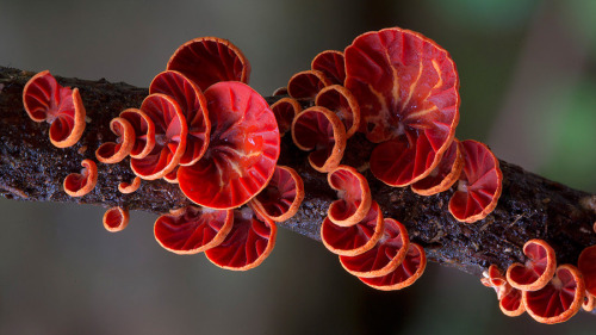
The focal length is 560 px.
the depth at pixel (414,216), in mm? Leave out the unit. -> 104
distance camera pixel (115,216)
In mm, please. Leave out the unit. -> 102
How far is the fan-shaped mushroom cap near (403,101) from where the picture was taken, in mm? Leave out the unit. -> 94
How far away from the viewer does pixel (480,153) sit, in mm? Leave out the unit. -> 96
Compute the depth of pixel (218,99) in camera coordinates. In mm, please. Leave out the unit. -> 87
